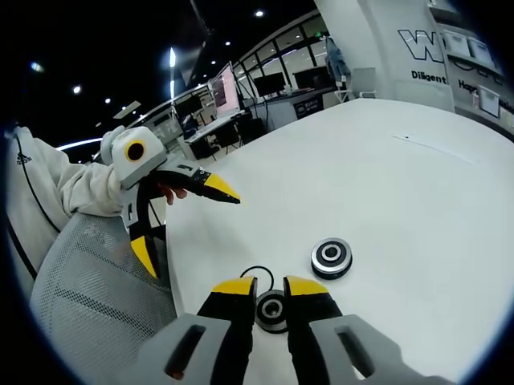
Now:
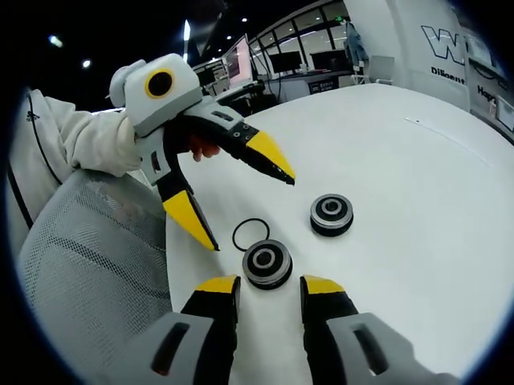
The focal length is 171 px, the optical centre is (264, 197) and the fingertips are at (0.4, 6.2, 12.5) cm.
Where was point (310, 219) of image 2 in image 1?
[311, 264]
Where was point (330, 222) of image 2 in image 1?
[331, 268]
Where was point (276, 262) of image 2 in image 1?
[284, 311]
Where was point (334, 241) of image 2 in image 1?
[336, 283]
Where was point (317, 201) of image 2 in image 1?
[317, 247]
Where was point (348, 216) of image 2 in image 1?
[348, 259]
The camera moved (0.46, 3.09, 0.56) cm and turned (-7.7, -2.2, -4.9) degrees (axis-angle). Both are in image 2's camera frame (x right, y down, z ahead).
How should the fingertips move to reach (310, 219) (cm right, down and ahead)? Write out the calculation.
Match in image 1: (311, 264)
Lens distortion: too large to triangulate
Estimated depth ≈ 16.7 cm
Right of the camera ≈ 4.7 cm
Down from the camera ≈ 2.2 cm
From the fingertips = (right, down, depth) − fingertips = (4.7, 2.2, 16.7) − (0.4, 6.2, 12.5) = (4.3, -4.0, 4.2) cm
Between the fingers? no
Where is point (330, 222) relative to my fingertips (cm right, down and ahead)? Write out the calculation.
Match in image 1: (331, 268)
Lens distortion: too large to triangulate
Estimated depth ≈ 14.4 cm
Right of the camera ≈ 6.0 cm
Down from the camera ≈ 2.3 cm
From the fingertips = (right, down, depth) − fingertips = (6.0, 2.3, 14.4) − (0.4, 6.2, 12.5) = (5.6, -3.9, 1.9) cm
Between the fingers? no
